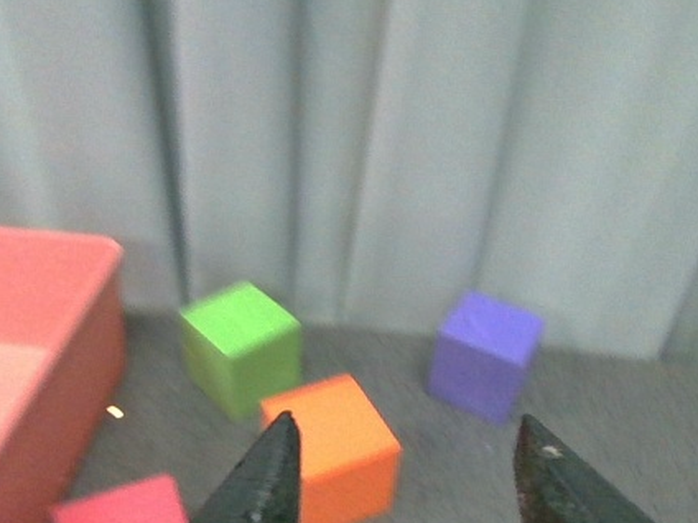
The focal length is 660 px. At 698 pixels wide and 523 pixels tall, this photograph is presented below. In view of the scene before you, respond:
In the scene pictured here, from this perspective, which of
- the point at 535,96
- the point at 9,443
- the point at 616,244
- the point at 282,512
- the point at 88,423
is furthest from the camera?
the point at 616,244

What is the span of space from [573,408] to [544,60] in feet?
0.842

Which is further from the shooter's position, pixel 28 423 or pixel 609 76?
pixel 609 76

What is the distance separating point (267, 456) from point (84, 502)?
28.7 centimetres

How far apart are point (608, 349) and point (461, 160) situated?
21.7 centimetres

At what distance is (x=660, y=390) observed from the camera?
52.8cm

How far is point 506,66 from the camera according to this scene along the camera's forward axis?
1.482ft

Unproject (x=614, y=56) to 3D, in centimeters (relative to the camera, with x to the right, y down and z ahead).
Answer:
(17.2, -13.2, 43.9)

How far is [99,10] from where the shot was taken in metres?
0.442

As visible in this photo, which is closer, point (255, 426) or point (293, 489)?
point (293, 489)

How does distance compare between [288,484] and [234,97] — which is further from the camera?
[234,97]

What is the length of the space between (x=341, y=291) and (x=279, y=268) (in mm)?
56

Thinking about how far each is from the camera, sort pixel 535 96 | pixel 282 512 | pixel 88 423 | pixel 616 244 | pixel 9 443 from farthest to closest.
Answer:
pixel 616 244, pixel 535 96, pixel 88 423, pixel 9 443, pixel 282 512

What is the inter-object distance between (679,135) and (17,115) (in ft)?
1.527

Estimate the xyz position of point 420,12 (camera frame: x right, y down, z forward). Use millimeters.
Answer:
(45, -155, 425)

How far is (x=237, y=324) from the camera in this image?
1.522ft

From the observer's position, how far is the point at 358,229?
0.510 m

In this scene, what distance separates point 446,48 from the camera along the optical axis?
0.436 m

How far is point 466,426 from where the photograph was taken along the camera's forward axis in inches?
18.69

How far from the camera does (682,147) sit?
457 millimetres

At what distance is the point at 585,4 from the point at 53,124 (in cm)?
37.4

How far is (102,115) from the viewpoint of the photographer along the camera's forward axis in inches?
18.87

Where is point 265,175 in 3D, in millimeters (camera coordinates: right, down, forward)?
(-62, -64, 498)
